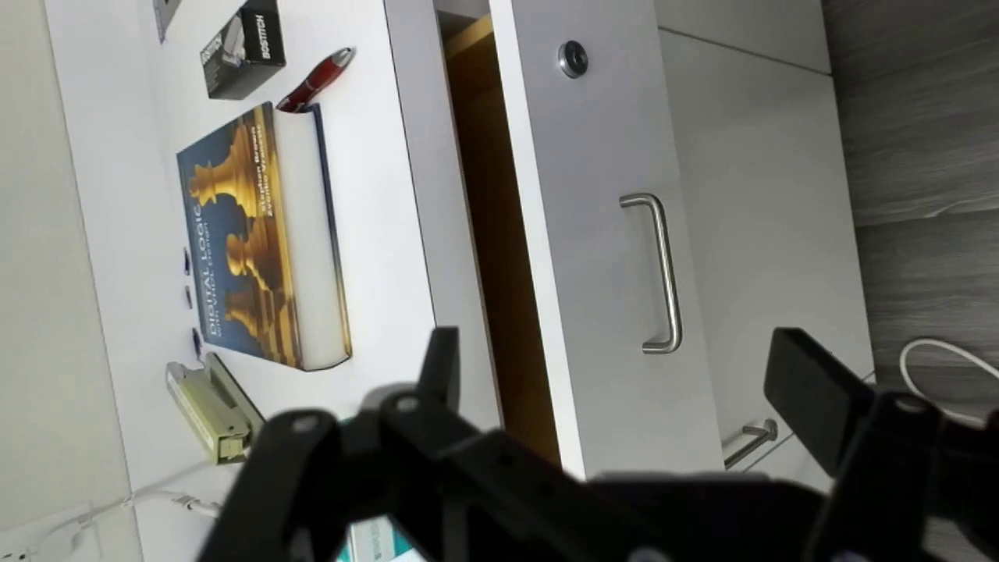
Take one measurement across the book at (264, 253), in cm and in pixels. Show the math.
Actual size ~ 18.8 cm
Edges: (245, 113), (279, 362)
Size in the image = sqrt((279 - 245)**2 + (362 - 113)**2) = 251 px
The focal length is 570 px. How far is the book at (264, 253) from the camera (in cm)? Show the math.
Depth = focal length * actual size / size in the image = 570 * 18.8 / 251 = 42.7 cm
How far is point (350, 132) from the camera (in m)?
0.395
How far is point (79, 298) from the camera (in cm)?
71.7
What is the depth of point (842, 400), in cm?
12.6
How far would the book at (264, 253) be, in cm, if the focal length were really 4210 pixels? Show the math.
Depth = focal length * actual size / size in the image = 4210 * 18.8 / 251 = 315.3 cm
